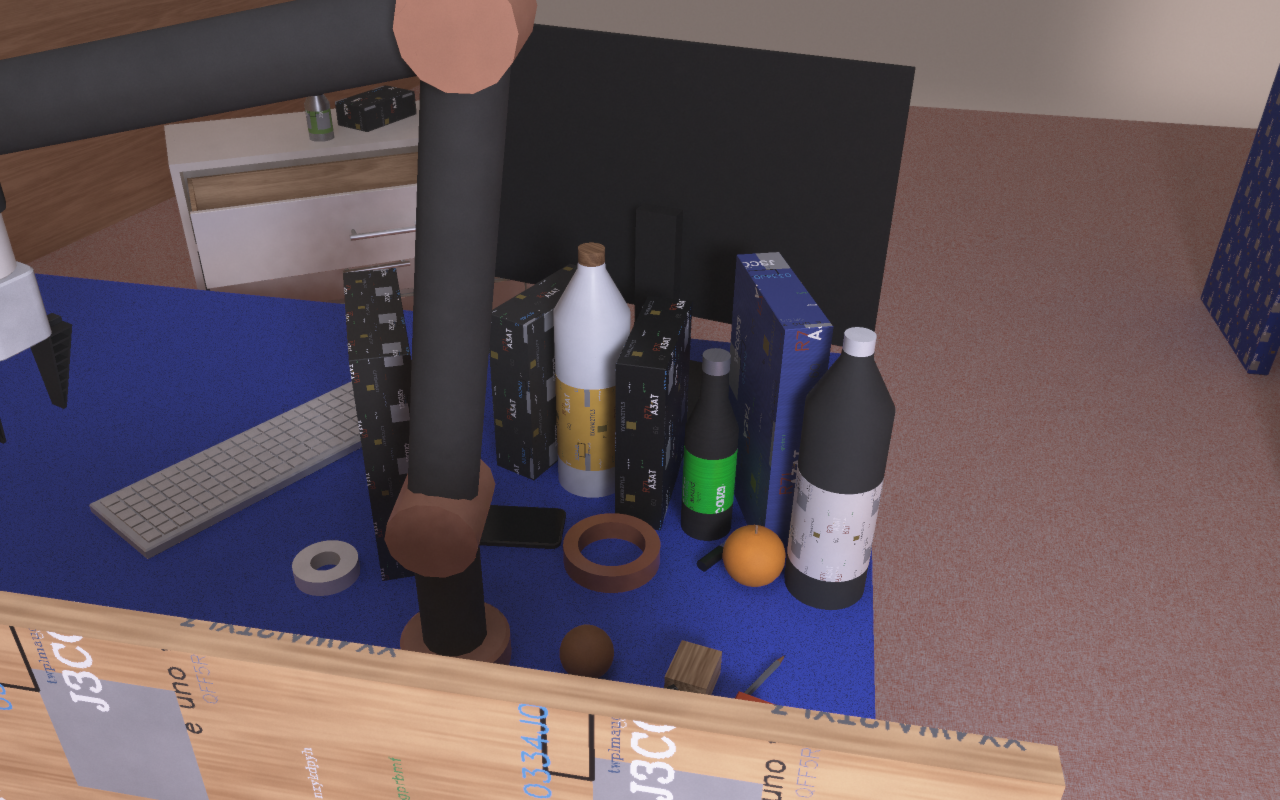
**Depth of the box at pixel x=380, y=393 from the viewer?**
Approximately 1.01 m.

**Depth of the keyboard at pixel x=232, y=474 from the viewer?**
Approximately 1.27 m.

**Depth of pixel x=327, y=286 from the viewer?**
Approximately 2.14 m.

